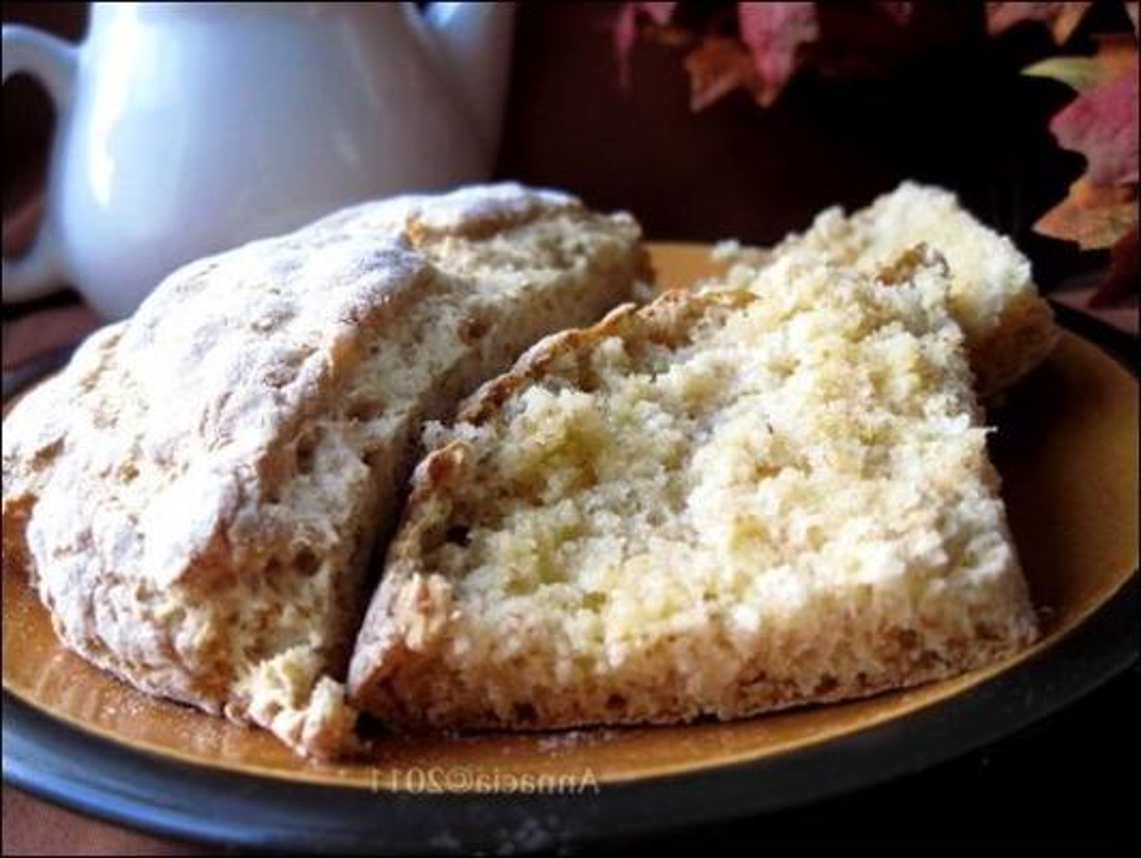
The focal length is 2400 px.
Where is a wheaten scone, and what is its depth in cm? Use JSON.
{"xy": [704, 518], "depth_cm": 30.0}
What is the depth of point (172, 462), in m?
0.304
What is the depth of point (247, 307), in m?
0.322
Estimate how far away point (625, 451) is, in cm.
31.2
